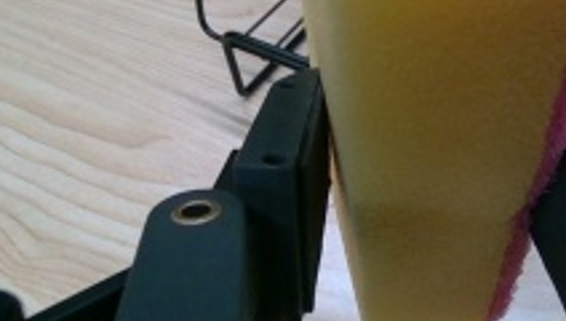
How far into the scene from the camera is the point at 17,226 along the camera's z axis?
26.8cm

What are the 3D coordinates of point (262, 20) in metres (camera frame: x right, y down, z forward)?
(-0.011, -0.079, 0.325)

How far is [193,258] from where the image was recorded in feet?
0.22

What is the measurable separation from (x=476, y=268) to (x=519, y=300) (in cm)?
14.2

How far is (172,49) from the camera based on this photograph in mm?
326

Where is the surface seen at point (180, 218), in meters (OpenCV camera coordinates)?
(-0.012, 0.007, 0.074)

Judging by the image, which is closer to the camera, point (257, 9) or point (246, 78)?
point (246, 78)

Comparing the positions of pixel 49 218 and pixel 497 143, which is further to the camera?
pixel 49 218

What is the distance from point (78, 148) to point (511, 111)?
261 mm

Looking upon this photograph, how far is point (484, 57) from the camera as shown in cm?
5.1

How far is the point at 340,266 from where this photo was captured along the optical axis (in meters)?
0.23

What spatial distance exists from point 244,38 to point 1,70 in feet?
0.51

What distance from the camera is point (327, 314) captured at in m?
0.22

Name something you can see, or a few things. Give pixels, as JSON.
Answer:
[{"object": "basket", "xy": [252, 33]}]

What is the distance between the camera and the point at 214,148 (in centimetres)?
27.8

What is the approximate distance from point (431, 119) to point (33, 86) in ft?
0.99

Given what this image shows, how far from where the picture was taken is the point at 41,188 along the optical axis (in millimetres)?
279

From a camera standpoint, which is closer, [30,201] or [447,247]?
[447,247]
